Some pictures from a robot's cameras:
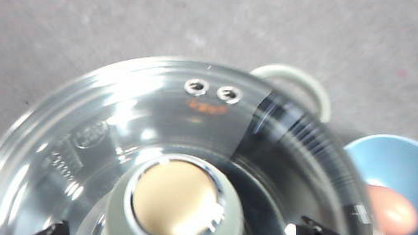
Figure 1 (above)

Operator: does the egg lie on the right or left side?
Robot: Right.
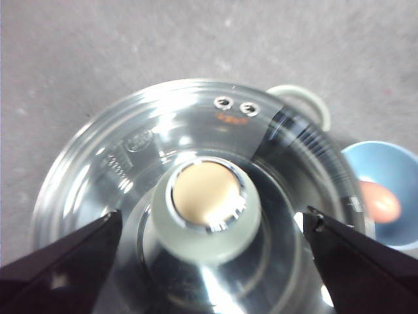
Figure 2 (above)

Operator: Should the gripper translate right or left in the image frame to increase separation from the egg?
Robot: Left.
